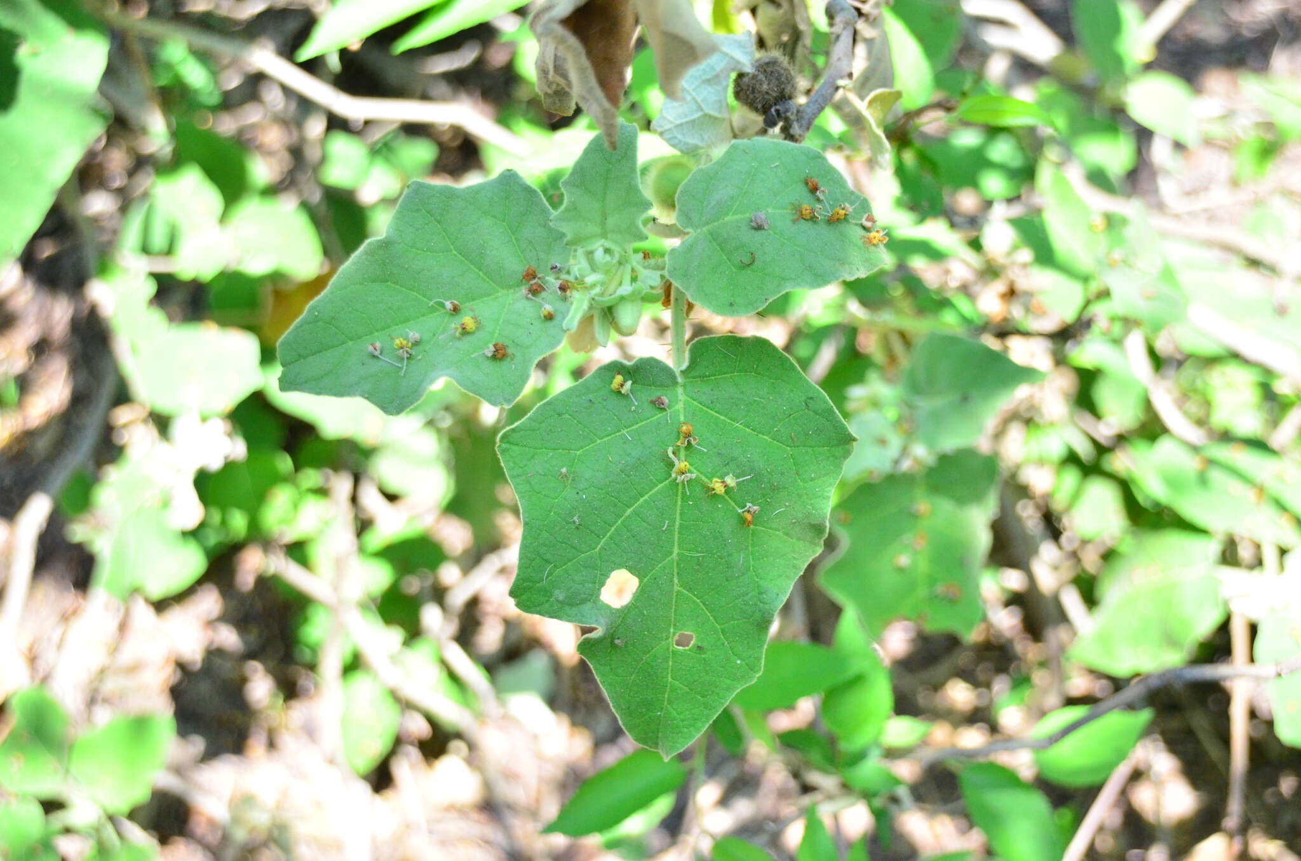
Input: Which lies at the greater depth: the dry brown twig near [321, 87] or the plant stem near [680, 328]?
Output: The dry brown twig, I'd say.
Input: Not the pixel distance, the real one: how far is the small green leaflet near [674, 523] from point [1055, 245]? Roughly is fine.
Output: Roughly 25 centimetres.
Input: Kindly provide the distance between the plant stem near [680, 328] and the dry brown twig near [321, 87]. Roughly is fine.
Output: Roughly 24 centimetres.
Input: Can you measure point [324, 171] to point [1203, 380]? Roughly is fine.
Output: About 41 centimetres apart.
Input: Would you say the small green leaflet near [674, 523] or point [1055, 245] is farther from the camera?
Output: Point [1055, 245], by depth.
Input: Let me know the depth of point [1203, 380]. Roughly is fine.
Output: Around 54 centimetres.
